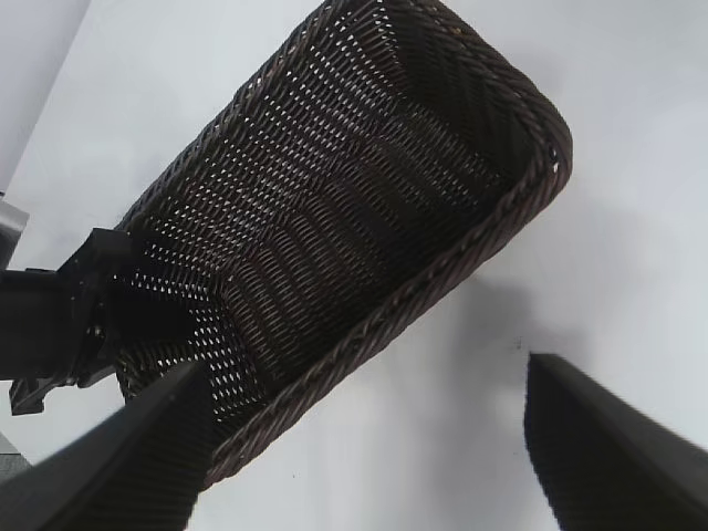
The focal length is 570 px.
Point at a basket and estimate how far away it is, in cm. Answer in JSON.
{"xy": [387, 152], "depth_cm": 39.8}
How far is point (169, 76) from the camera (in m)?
0.597
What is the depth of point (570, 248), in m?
0.338
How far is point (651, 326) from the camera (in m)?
0.304
